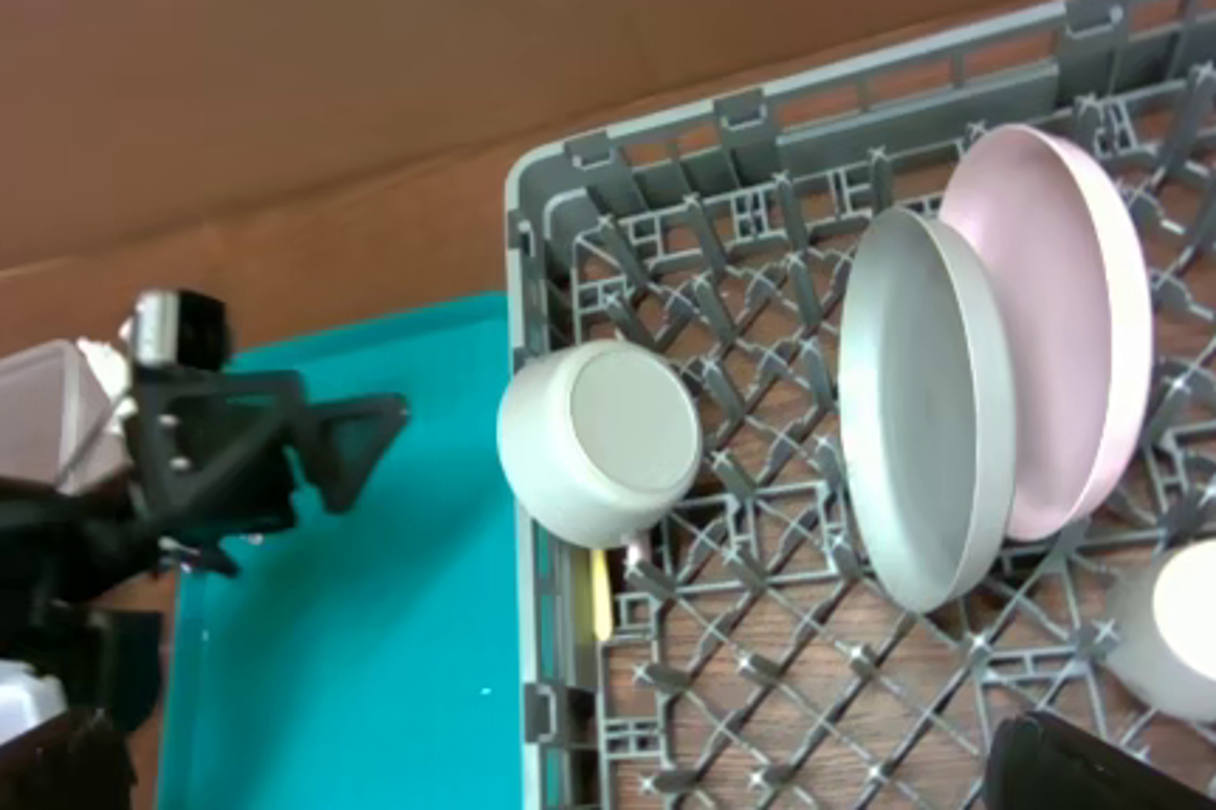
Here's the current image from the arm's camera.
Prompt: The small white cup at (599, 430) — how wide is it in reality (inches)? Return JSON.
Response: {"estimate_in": 4.4}

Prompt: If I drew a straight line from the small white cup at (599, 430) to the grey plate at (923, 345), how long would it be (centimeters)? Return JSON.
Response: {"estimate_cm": 16.4}

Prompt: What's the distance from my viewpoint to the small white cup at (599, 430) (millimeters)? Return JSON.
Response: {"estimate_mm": 480}

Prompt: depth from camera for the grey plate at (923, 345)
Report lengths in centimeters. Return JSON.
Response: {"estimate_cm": 43.5}

